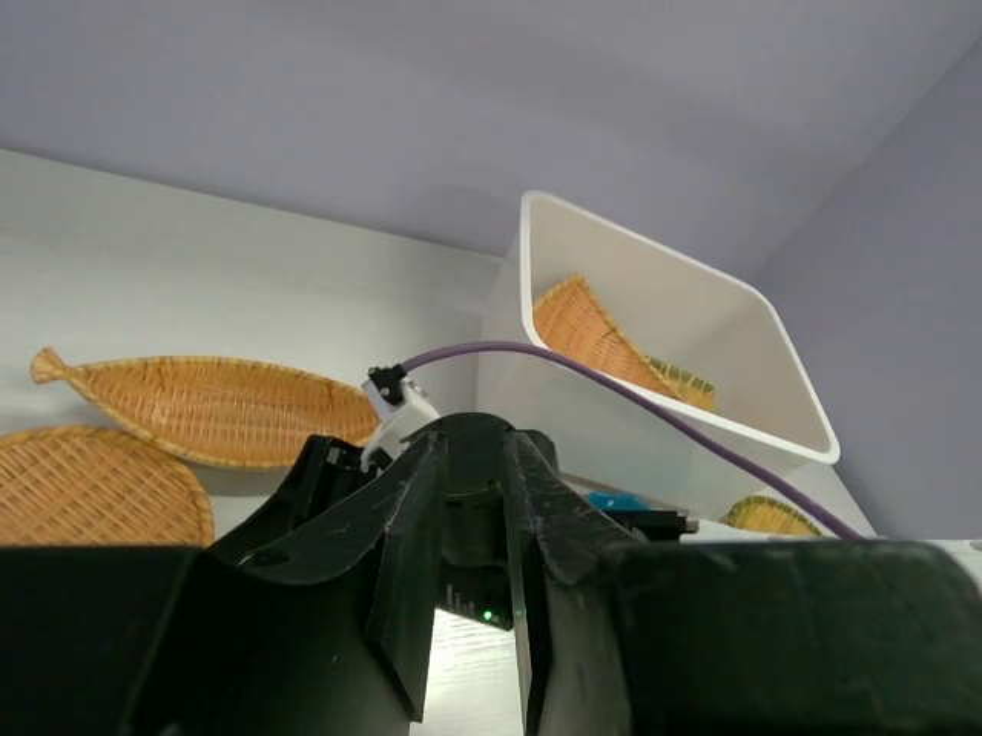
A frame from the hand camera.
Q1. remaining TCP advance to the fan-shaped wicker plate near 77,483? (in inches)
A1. 4.6

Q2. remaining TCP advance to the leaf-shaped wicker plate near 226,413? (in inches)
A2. 8.1

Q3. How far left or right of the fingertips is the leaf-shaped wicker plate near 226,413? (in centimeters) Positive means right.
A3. -21.5

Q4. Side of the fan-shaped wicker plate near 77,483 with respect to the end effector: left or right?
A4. left

